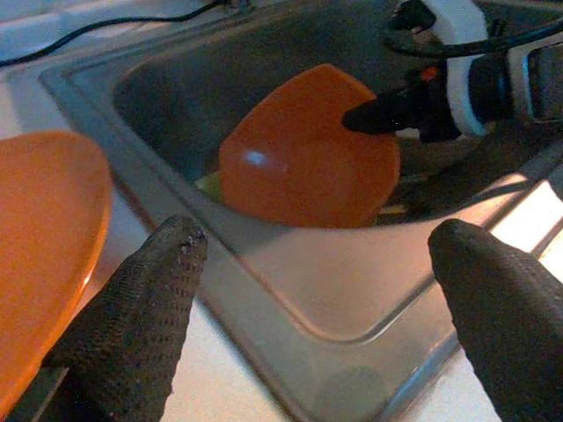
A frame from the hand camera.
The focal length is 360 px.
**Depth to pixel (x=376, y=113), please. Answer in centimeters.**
Approximately 29.0 centimeters.

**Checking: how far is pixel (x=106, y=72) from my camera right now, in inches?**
Approximately 13.8 inches.

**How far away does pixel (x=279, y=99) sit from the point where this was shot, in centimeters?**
Approximately 37.0 centimeters.

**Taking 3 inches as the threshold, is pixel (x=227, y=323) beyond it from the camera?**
Yes.

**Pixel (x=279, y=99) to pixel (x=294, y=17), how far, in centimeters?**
Approximately 17.5 centimeters.

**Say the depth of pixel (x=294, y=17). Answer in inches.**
Approximately 18.5 inches.

